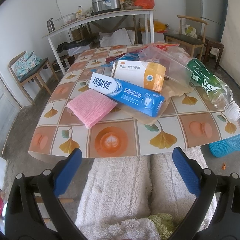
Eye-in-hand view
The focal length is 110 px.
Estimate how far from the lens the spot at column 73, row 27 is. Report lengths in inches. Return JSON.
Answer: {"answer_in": 51.6}
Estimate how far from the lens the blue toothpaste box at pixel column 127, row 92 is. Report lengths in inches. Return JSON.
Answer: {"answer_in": 9.2}
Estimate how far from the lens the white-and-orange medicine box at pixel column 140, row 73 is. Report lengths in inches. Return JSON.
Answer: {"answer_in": 10.2}
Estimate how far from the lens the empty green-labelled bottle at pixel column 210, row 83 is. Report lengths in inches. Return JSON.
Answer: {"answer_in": 8.2}
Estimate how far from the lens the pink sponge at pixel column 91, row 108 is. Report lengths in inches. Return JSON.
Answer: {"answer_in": 9.7}
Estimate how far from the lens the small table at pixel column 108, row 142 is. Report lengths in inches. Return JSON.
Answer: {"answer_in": 8.6}
